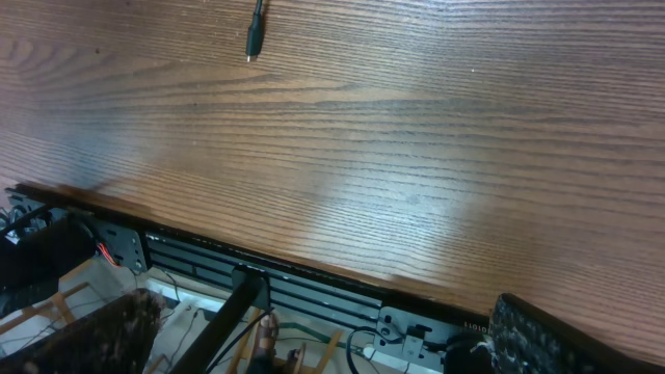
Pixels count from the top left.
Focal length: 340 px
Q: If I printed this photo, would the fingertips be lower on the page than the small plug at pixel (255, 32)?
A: Yes.
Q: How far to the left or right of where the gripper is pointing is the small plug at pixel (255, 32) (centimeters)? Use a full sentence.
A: The TCP must translate sideways to align with the small plug at pixel (255, 32), by 6.3 centimeters to the left.
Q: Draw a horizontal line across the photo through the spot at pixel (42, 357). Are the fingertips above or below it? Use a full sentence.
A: The fingertips appear above the spot at pixel (42, 357) in the photo.
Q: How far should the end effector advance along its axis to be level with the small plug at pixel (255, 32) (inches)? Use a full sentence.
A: The small plug at pixel (255, 32) lies ahead of the gripper tips, along the gripper axis, by 9.1 inches.
